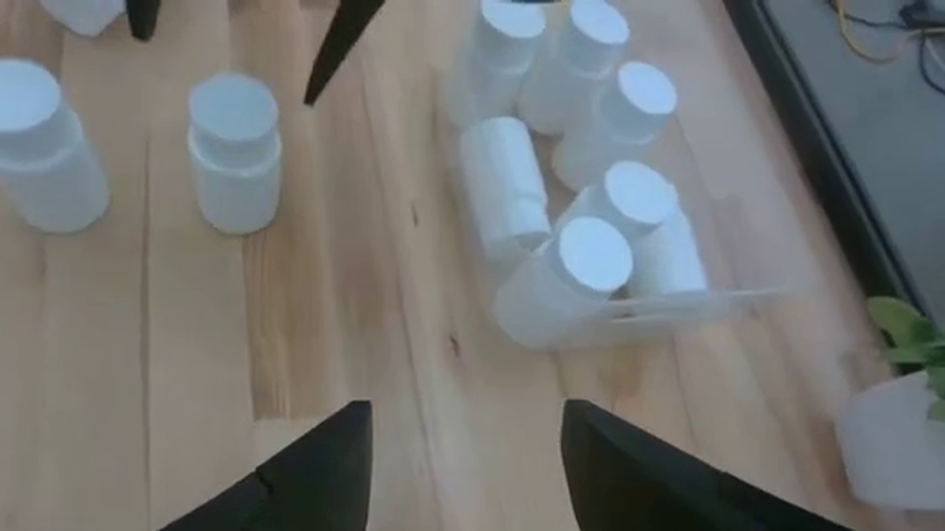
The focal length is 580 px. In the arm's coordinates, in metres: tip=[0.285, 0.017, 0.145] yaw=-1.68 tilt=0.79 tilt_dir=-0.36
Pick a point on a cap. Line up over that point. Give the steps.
Cap: pixel (11, 105)
Going straight down, the gripper lands at: (348, 505)
Gap right in the picture: about -0.142 m
Gap up in the picture: about 0.132 m
Picture right, in the arm's axes = (cos(yaw), sin(yaw)) = (cos(-1.68), sin(-1.68)) = (-0.109, -0.994)
Picture up, in the arm's axes = (-sin(yaw), cos(yaw)) = (0.994, -0.109)
Move = gap right * picture right + gap up * picture up = -0.142 * (-0.109, -0.994) + 0.132 * (0.994, -0.109) = (0.147, 0.127) m
Target = tip + move = (0.285, 0.017) + (0.147, 0.127) = (0.432, 0.144) m
Length of the move = sqrt(0.147^2 + 0.127^2) = 0.194 m
Lined up to begin with (within 0.02 m)? 0.194 >= 0.02, so no
